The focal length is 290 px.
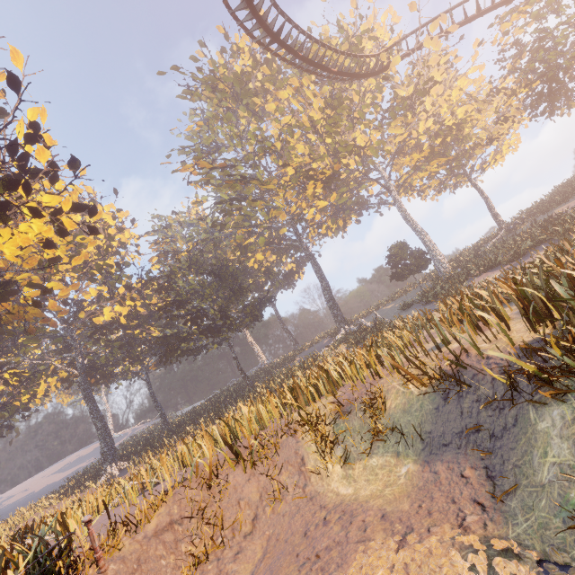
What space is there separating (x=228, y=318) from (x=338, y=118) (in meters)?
22.6

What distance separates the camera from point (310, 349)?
44.5 m

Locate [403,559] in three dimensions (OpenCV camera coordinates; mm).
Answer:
(1569, 3665, 3877)

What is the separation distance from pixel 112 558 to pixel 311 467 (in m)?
4.42

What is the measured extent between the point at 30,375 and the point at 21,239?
22.9 meters

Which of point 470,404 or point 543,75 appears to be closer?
point 470,404

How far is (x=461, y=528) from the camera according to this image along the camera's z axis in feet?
13.0

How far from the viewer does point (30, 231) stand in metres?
14.6

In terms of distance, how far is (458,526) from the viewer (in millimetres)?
4004

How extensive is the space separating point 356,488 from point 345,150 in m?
28.7

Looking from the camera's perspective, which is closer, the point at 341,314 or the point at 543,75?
the point at 543,75

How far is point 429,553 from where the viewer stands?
376 centimetres

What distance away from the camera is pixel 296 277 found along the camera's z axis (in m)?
52.5

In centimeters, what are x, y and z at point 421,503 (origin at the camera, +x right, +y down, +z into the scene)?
(222, 358, 476)

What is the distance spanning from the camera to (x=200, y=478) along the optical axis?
763 centimetres

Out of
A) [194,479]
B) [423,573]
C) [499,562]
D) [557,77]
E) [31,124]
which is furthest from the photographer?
[557,77]

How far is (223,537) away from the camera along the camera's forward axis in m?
5.86

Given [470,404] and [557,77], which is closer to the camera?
[470,404]

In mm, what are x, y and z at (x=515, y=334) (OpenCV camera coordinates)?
(4629, 959, 5844)

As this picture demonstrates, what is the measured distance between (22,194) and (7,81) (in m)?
4.56

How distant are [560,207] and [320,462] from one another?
3607cm

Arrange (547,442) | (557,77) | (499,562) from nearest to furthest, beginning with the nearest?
(499,562) < (547,442) < (557,77)

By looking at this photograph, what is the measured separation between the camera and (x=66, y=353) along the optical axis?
38438 mm
